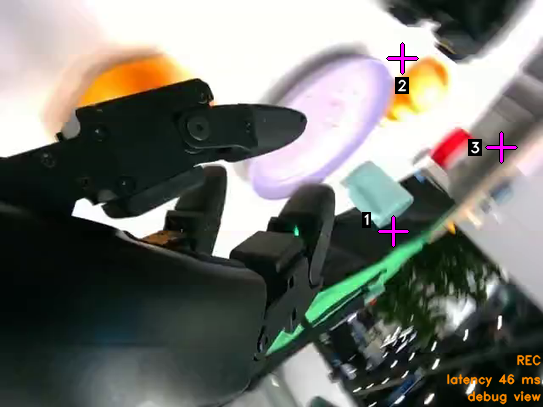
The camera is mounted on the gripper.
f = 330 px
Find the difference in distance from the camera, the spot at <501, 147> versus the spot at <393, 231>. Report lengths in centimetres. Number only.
108.6
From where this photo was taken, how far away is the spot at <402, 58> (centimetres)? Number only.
39.6
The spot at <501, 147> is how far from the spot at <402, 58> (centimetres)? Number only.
220.0
